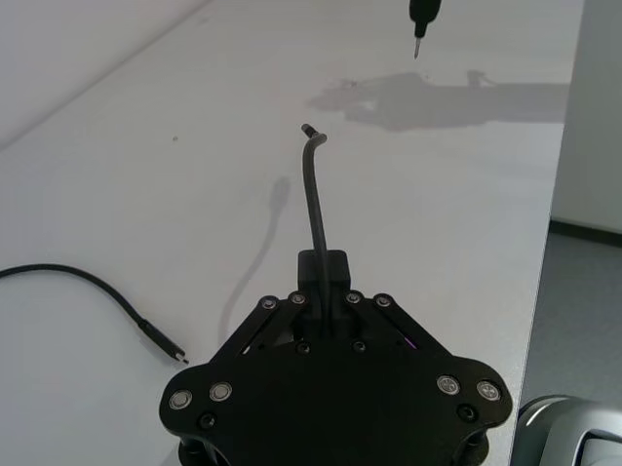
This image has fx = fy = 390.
1. Depth estimate for the spot at (428,346), please. Use centimeters. Digits only.
12.9
2. Where along the depth axis is the spot at (457,228), counting from the camera? Use centimeters. Digits only.
27.2
3. Estimate how far from the lens the spot at (475,28) is. Use centimeters. Digits only.
45.5
4. Please report the distance between the lens and the spot at (247,124). Use centimeters. Digits only.
38.4
5. Order the spot at (318,306) and the spot at (407,362) by distance to the camera: which is closest?
spot at (407,362)
